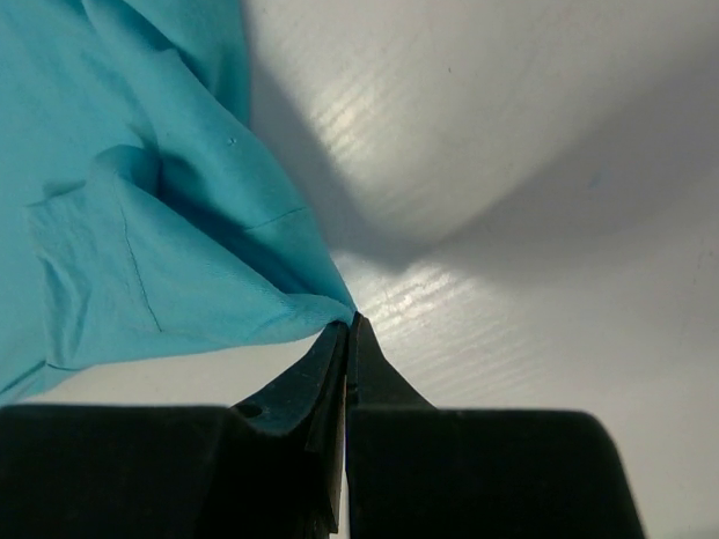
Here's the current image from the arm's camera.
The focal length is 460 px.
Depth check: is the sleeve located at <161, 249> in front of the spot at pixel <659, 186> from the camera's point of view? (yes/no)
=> No.
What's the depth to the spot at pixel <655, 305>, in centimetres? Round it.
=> 15 cm.
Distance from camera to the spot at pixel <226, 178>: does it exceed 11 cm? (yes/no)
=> Yes.
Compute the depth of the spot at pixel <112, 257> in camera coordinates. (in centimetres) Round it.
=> 20 cm.
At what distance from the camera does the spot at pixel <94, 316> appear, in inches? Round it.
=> 9 in.
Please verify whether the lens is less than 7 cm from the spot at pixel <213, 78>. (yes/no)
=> No.
